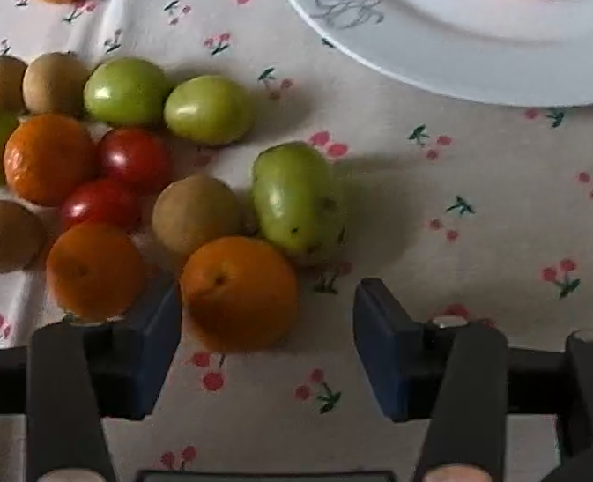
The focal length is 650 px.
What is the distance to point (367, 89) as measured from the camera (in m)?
0.218

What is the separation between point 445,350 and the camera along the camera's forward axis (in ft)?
0.329

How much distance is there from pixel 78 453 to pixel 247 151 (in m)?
0.163

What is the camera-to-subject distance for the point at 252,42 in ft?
0.791

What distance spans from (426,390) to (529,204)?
0.344ft

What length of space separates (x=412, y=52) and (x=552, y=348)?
10.5 cm

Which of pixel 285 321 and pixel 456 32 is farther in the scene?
pixel 456 32

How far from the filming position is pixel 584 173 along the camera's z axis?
0.608 ft

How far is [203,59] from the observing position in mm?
243

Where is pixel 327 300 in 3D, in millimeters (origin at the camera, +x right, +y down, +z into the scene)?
(9, 17, 189)

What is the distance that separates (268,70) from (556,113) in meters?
0.104

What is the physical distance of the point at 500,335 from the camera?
9.5cm

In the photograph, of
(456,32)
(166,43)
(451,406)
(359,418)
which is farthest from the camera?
(166,43)

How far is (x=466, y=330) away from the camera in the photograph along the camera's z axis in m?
0.097

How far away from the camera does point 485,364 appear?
8.7 centimetres

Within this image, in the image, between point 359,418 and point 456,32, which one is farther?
point 456,32

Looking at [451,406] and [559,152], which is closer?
[451,406]

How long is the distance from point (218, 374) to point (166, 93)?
101 millimetres

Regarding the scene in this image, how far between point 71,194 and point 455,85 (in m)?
0.131

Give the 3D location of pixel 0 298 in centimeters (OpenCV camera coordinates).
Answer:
(-10.4, 2.3, 21.7)

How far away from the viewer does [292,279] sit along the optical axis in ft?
0.582

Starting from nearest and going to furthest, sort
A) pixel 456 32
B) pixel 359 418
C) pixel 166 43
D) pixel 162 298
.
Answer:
pixel 162 298
pixel 359 418
pixel 456 32
pixel 166 43

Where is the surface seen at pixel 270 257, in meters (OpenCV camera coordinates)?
(-0.007, 0.004, 0.175)
